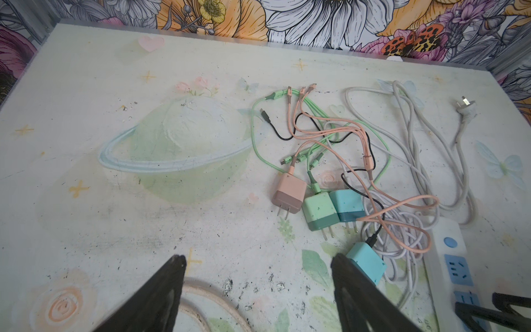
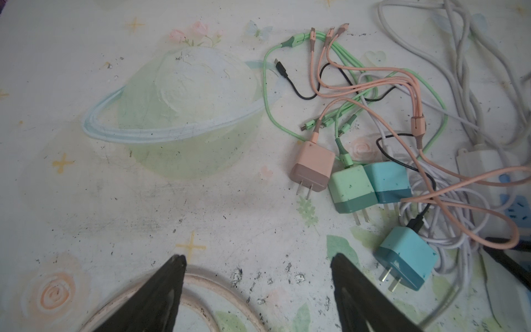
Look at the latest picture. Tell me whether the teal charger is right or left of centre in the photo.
right

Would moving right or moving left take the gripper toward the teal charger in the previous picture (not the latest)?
right

